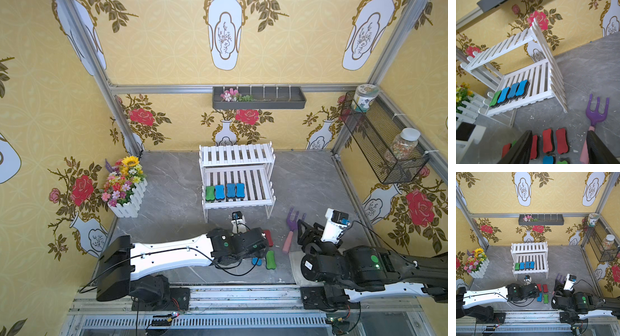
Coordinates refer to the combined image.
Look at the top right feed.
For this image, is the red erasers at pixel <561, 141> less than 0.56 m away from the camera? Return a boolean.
True

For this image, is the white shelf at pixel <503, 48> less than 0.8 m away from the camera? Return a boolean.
True

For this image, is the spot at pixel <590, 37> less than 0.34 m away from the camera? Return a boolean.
False

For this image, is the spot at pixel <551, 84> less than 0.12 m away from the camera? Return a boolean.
False

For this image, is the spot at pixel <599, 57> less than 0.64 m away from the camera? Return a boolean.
True

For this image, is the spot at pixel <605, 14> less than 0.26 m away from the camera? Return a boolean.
False

